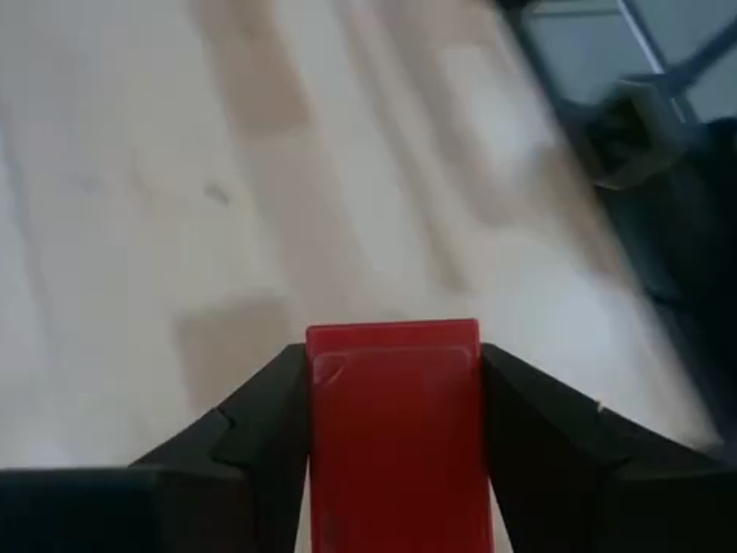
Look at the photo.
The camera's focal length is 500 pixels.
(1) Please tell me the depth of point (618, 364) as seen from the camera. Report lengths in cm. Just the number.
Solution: 25.7
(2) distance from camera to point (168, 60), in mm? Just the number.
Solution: 231
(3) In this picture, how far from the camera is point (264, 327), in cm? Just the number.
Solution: 20.6
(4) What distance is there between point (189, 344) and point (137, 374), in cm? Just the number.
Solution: 2.2
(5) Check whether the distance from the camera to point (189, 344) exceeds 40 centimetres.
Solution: no
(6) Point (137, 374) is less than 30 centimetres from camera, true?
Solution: yes
